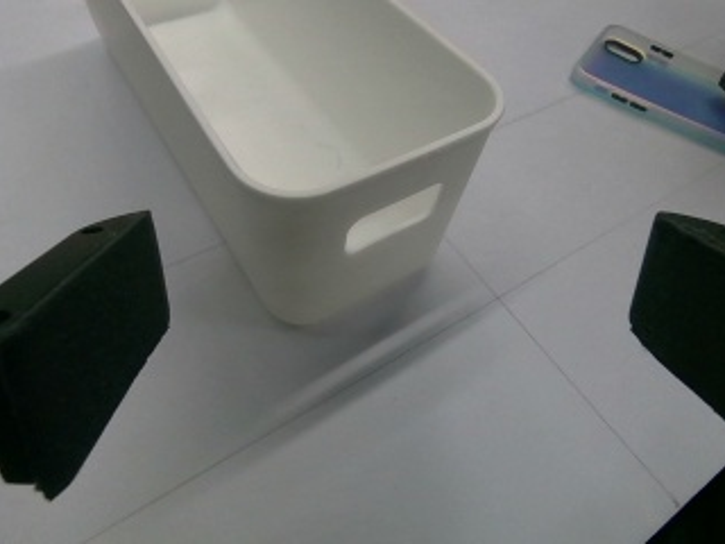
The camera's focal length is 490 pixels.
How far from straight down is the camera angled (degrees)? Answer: 34
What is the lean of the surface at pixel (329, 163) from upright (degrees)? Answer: 87
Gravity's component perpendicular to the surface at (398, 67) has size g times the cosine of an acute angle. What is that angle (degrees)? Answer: 88
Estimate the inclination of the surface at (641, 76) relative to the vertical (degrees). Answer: 90
